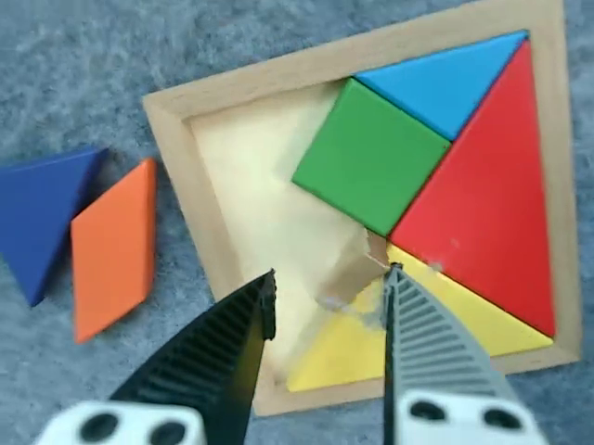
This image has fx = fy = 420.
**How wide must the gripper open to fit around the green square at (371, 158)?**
That'd be about 3.5 cm.

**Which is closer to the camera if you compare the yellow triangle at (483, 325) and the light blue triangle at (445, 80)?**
The light blue triangle sits closer.

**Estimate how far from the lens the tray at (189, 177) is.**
Looks like 13.4 cm.

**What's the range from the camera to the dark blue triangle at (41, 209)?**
Close to 13.5 cm.

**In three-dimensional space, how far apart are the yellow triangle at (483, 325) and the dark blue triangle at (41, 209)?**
Around 14.9 cm, point to point.

